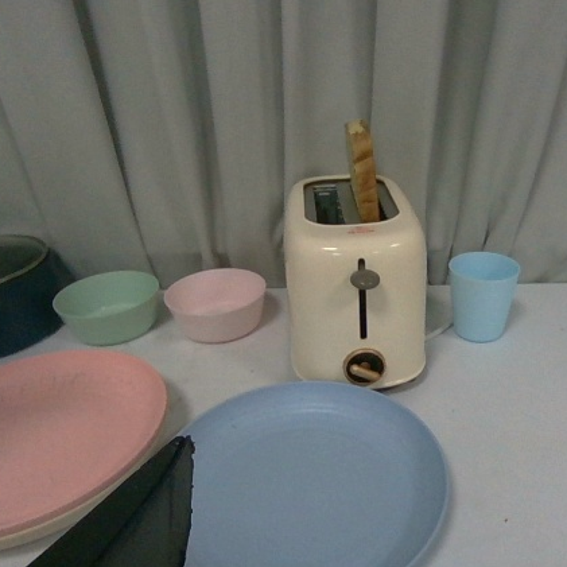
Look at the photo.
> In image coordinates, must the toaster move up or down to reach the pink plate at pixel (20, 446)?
down
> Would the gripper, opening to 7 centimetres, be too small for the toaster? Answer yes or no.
yes
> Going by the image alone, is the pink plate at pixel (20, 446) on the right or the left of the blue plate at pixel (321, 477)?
left
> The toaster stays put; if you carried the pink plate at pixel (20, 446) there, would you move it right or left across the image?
right
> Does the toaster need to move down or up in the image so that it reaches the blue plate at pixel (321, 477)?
down
